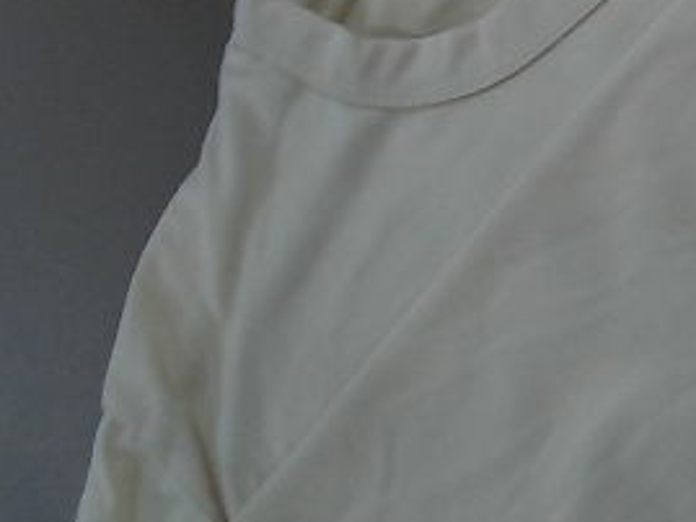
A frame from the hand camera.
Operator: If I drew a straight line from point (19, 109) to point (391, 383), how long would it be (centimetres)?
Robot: About 18.8 cm.
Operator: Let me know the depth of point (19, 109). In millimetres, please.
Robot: About 418 mm.
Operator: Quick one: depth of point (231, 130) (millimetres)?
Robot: About 346 mm.
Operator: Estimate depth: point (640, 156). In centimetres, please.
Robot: About 26.6 cm.
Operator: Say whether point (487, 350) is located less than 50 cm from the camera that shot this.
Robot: Yes.
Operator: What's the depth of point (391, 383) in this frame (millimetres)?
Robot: About 307 mm.
